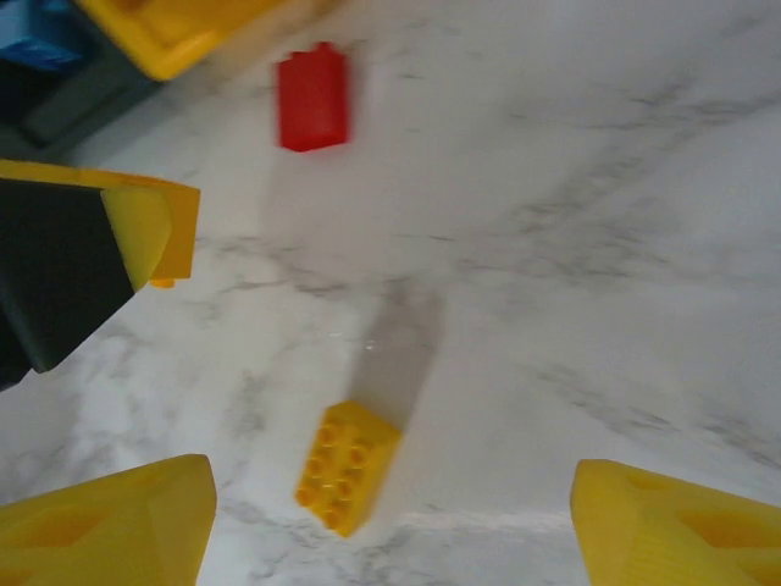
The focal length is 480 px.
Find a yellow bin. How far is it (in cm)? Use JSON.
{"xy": [166, 36], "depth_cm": 21.9}
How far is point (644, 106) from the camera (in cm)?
16.0
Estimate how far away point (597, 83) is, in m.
0.17
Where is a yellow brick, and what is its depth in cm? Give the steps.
Position in the image: (354, 448)
Edge pixels: (323, 523), (368, 410)
Size in pixels = sqrt((368 - 323)**2 + (523 - 410)**2) = 122 px
Actual size ~ 5.1 cm
Distance from the camera = focal length * actual size / size in pixels = 480 * 5.1 / 122 = 20.1 cm
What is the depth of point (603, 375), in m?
0.17
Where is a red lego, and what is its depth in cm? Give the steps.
Position in the image: (313, 88)
Edge pixels: (312, 50), (314, 148)
Size in pixels = sqrt((314 - 312)**2 + (148 - 50)**2) = 98 px
Actual size ~ 4.1 cm
Distance from the camera = focal length * actual size / size in pixels = 480 * 4.1 / 98 = 20.1 cm
